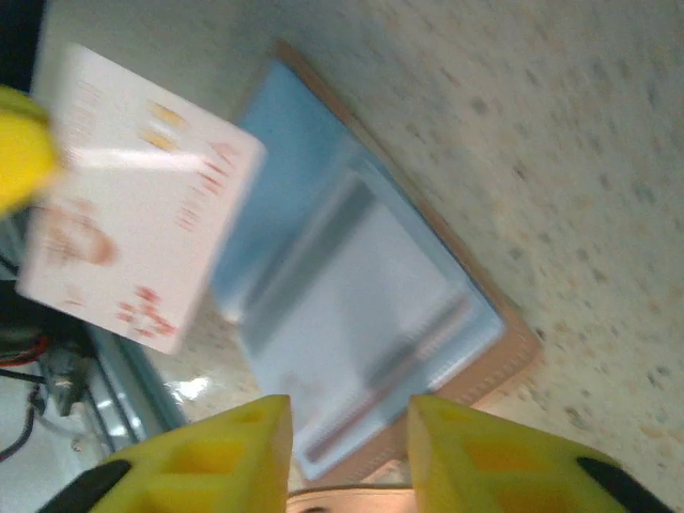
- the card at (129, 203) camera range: 130 millimetres
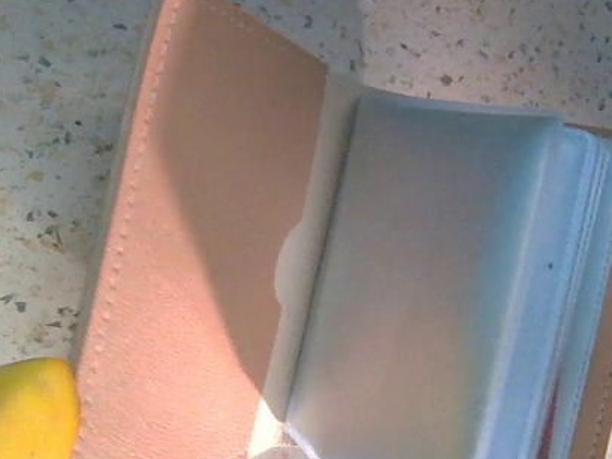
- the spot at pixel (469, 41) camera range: 172 millimetres
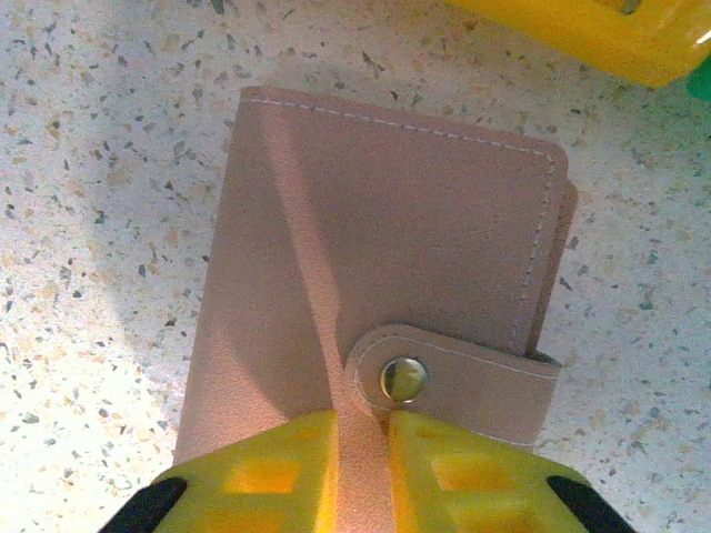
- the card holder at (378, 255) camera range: 89 millimetres
